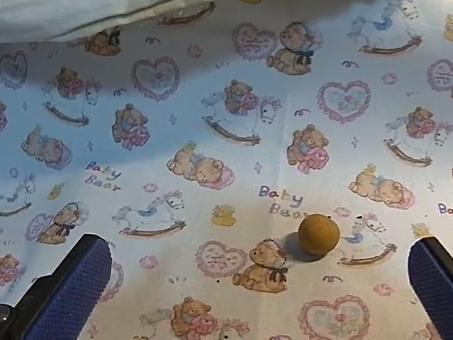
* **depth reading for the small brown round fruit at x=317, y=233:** 18.9 cm
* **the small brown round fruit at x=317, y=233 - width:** 2.3 cm
